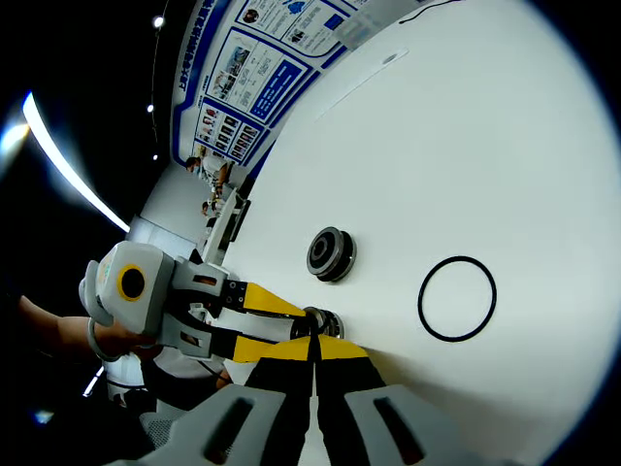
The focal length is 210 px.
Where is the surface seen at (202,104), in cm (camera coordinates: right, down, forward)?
(-164.1, -198.8, 218.9)

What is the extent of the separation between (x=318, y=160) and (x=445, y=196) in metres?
0.234

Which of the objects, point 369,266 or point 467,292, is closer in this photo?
point 467,292

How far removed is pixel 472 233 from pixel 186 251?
15.586 ft

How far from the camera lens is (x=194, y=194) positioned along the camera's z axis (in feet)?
13.046

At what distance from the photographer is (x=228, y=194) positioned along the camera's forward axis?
2217 millimetres

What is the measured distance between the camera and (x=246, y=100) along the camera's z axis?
211.7 centimetres

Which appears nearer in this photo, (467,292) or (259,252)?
(467,292)

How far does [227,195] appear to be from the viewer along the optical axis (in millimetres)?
2217

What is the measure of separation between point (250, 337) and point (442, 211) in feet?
0.494

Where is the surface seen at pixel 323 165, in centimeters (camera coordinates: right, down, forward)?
(1.3, -10.8, 28.4)

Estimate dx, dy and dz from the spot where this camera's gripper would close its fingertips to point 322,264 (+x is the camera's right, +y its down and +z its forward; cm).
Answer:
(0.2, -4.3, 2.9)

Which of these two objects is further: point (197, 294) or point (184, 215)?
point (184, 215)

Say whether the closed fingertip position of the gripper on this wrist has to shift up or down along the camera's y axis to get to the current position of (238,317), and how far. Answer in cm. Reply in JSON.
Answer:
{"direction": "down", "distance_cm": 7.3}

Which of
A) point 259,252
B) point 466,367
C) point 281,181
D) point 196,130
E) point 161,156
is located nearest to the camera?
point 466,367

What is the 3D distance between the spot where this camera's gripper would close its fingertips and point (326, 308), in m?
0.033

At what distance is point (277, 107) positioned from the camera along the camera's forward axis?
7.166ft

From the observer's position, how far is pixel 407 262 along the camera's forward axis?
11.5 cm

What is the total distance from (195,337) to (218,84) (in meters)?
2.936

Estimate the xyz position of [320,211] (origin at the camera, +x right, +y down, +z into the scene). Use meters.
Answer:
(0.007, -0.033, 0.231)

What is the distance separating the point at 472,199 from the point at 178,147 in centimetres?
463.4

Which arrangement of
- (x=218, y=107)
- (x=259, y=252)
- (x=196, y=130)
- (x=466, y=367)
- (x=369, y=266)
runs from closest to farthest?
(x=466, y=367)
(x=369, y=266)
(x=259, y=252)
(x=218, y=107)
(x=196, y=130)

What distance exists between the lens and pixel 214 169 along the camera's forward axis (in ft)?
6.557

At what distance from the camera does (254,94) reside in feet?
6.626

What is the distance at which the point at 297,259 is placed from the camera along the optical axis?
0.229 m

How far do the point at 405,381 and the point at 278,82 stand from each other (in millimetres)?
2597

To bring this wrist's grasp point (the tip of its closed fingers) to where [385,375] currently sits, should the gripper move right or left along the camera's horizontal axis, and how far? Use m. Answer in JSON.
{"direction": "right", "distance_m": 0.036}
